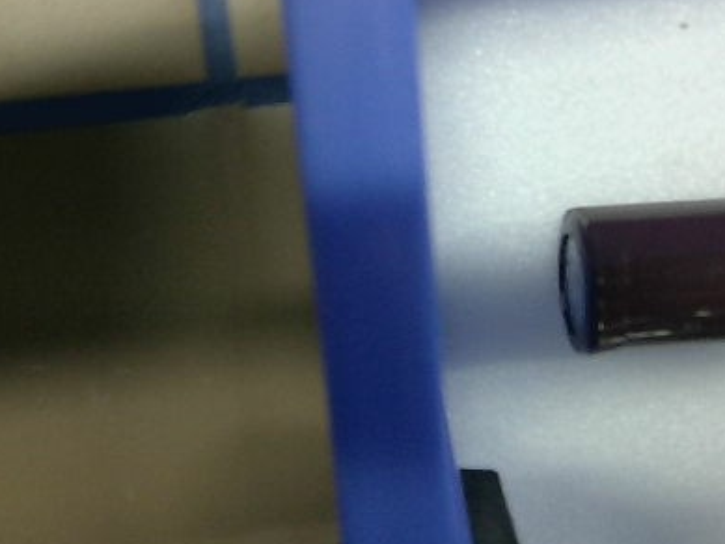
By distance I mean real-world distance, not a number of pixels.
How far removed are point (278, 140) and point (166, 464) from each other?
118mm

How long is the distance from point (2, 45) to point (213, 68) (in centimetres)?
6.8

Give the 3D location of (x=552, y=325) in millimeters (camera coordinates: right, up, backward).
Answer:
(57, -16, -262)

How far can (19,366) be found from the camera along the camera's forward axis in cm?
29.1

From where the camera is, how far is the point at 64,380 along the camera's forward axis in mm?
293

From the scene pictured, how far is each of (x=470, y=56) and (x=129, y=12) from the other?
0.365 ft

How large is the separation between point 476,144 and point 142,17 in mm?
115

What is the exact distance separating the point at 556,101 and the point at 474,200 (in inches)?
1.43

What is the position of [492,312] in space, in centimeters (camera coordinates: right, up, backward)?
(3.9, -1.2, -25.9)

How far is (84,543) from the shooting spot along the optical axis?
305mm

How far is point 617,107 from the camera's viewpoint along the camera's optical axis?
245 mm

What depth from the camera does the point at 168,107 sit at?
0.277 m

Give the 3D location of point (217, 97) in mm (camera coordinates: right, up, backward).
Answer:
(-47, 56, -277)

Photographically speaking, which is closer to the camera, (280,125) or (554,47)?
(554,47)

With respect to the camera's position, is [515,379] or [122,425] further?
[122,425]

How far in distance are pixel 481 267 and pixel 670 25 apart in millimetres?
86

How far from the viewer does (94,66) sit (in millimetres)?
275

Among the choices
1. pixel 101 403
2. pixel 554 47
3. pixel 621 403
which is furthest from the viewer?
pixel 101 403

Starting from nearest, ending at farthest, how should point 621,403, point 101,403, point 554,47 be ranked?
point 554,47 → point 621,403 → point 101,403

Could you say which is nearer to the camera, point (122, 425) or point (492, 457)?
point (492, 457)

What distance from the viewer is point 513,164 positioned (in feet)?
0.816

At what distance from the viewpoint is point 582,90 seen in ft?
0.800

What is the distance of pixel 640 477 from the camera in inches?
10.78
